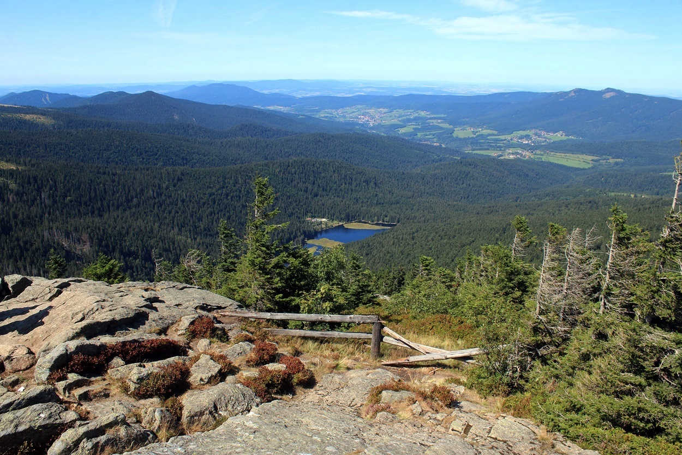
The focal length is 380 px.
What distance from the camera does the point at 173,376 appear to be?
10633 millimetres

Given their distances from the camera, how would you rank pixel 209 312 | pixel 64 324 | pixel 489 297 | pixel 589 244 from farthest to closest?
pixel 489 297, pixel 589 244, pixel 209 312, pixel 64 324

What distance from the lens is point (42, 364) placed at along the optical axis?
10359mm

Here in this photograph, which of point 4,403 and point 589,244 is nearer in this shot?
point 4,403

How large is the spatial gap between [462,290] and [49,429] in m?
31.9

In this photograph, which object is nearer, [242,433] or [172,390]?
[242,433]

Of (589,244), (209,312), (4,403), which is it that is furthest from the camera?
(589,244)

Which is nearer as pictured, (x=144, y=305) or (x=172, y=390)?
(x=172, y=390)

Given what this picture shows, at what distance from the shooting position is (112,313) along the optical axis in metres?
14.7

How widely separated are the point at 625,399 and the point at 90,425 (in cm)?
1232

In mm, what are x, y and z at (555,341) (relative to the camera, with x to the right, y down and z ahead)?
(7070, 3755, 12406)

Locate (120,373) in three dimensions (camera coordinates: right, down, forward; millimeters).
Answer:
(-6366, 4202, 10867)

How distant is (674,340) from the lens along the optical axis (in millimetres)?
9773

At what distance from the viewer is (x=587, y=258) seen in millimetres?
20234

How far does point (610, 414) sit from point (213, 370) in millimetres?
10784

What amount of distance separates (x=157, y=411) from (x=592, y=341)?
12196 millimetres

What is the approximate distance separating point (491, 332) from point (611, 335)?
3387mm

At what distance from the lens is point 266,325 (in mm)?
17172

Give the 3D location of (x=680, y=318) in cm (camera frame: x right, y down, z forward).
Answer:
(1064, 284, 1180)

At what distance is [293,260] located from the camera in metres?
25.4

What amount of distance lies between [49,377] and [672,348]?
16230mm

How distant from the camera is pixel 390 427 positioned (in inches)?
388

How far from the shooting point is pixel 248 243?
26234mm
